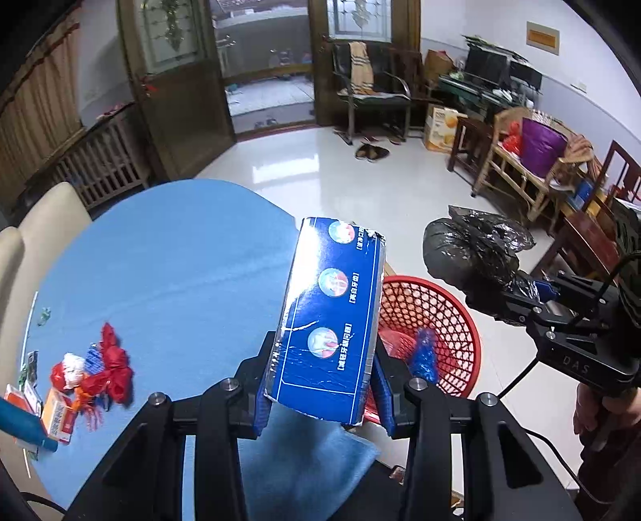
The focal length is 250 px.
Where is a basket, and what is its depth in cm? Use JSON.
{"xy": [412, 303], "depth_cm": 40.6}
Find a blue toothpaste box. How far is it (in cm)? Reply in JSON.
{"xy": [319, 370], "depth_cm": 9.2}
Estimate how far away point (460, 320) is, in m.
0.342
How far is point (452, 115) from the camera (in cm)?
153.1
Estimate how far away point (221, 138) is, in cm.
194.1
